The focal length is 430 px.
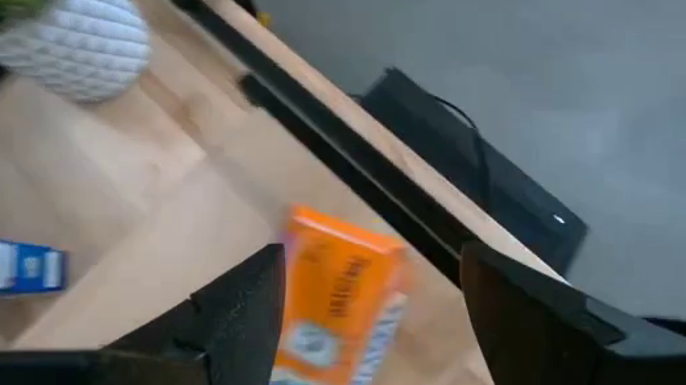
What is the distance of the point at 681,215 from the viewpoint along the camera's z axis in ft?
3.806

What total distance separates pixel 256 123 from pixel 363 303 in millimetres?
178

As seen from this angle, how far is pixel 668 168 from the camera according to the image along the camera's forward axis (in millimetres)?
1197

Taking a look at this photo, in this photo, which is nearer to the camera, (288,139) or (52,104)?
(288,139)

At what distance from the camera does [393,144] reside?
405 mm

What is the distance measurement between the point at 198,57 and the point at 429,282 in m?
0.361

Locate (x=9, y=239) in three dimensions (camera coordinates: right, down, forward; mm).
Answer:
(-343, 48, 431)

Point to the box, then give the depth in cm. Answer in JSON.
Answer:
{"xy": [337, 307], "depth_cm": 11.9}

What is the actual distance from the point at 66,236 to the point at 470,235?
39.4 centimetres

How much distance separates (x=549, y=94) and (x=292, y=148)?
1.247 m

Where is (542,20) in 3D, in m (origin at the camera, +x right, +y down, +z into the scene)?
(0.633, -0.546, 1.357)

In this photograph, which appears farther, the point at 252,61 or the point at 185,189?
the point at 252,61

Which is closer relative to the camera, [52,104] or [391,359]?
[391,359]

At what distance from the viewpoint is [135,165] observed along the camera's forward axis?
17.23 inches

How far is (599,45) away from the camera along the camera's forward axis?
1.316m

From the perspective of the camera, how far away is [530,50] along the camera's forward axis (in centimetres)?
133.5

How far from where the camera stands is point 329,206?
0.826ft

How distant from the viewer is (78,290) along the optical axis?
0.255 metres
